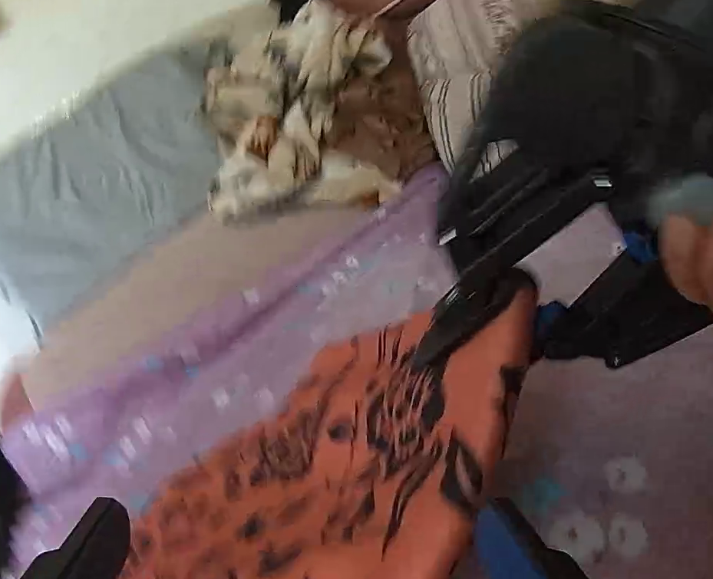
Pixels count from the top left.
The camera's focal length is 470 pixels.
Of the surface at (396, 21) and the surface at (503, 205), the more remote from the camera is the surface at (396, 21).
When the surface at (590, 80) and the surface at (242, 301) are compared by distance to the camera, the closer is the surface at (590, 80).
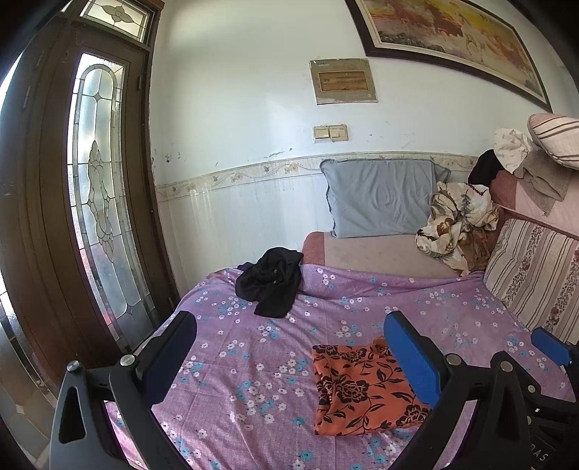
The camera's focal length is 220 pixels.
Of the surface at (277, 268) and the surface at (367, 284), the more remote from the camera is the surface at (277, 268).
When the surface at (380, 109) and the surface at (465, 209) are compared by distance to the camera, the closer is the surface at (465, 209).
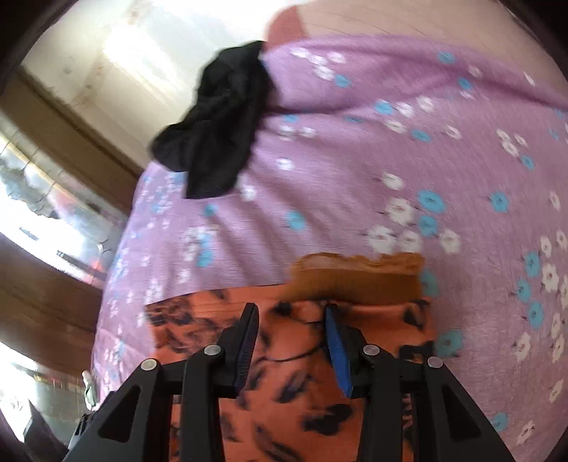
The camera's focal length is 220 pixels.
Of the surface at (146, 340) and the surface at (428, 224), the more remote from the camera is the surface at (146, 340).
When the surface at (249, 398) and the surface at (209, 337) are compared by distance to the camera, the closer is the surface at (249, 398).
